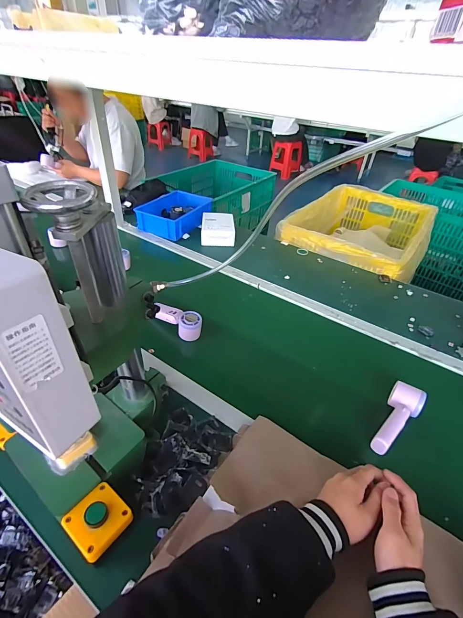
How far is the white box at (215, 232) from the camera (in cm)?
117.2
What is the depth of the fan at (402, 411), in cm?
58.3
